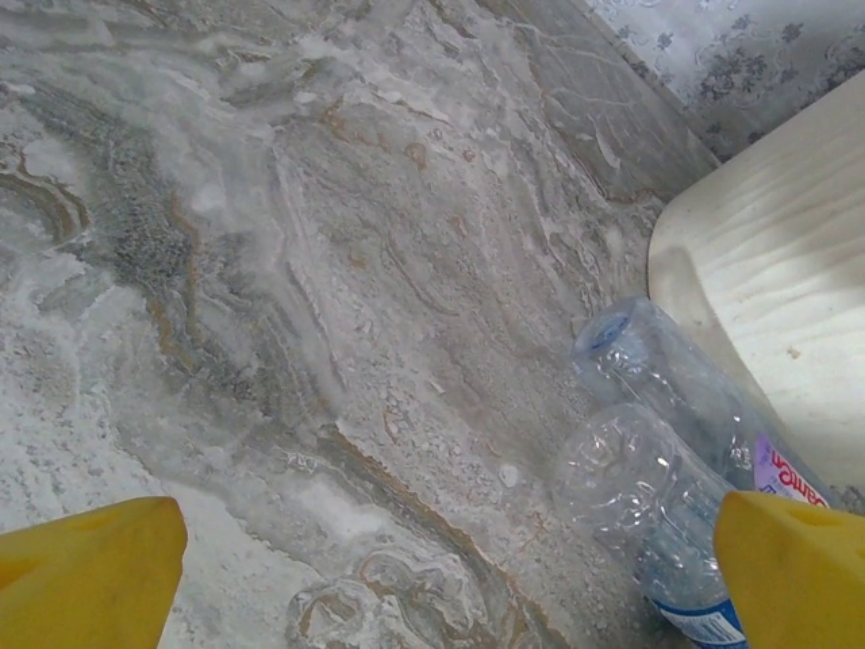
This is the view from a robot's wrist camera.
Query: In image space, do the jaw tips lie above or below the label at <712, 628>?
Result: above
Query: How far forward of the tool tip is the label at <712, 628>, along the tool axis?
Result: 3.1 in
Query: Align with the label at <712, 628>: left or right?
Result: right
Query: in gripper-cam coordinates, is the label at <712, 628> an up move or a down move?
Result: down
